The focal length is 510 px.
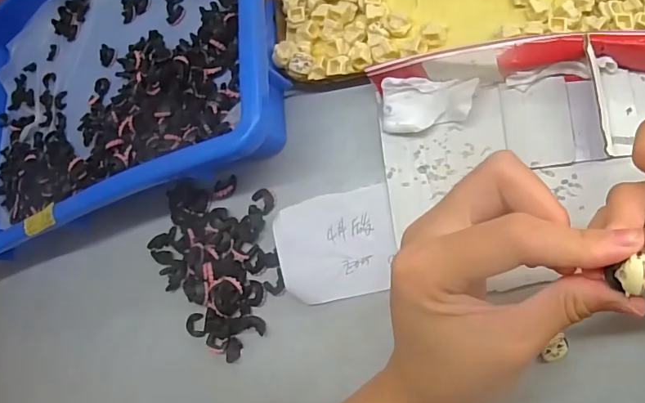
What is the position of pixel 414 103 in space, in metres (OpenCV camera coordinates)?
(0.050, -0.056, 0.280)

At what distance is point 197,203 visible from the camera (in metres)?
0.328

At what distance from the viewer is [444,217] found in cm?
18.4

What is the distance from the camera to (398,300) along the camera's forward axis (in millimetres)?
181

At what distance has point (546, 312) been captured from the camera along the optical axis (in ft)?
0.536

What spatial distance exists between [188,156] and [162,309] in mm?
118

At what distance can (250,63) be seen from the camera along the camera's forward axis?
260 mm

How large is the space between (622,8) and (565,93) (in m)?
0.066

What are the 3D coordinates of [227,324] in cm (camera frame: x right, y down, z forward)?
(-6.2, 7.3, 30.7)

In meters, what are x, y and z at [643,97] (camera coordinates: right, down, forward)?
(0.172, -0.066, 0.237)

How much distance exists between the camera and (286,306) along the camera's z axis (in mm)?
304

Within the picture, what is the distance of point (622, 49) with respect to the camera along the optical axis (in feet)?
0.733

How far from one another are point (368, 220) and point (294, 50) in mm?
113

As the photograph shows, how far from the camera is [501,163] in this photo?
0.170m

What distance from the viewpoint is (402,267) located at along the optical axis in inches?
6.88
